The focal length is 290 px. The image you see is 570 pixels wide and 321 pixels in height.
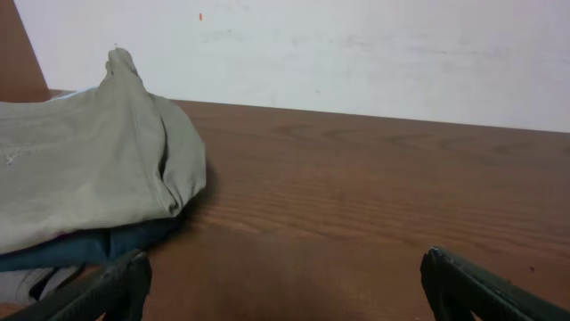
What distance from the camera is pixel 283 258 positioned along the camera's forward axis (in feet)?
0.952

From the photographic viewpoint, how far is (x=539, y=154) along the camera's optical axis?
50.6cm

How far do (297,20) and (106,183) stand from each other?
44.3 cm

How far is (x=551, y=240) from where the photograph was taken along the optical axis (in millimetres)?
332

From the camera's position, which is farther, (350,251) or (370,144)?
(370,144)

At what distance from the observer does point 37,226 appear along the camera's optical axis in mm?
225

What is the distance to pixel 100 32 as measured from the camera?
0.586 m

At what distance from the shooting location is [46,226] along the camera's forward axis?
0.741 feet

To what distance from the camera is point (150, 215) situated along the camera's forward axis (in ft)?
0.803

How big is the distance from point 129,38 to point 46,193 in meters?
0.448

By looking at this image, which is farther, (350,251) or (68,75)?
(68,75)

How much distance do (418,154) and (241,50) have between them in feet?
1.266

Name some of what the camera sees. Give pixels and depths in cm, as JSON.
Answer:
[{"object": "trousers", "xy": [85, 169], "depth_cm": 26.9}]

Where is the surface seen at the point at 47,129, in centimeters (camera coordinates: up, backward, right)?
(3.8, -34.7, -29.0)

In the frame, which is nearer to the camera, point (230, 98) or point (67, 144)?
point (67, 144)

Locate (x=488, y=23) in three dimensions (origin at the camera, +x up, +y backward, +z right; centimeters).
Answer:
(24.6, -51.3, 36.1)

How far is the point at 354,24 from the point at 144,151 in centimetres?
44.0

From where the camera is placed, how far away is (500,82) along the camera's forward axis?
1.856 feet
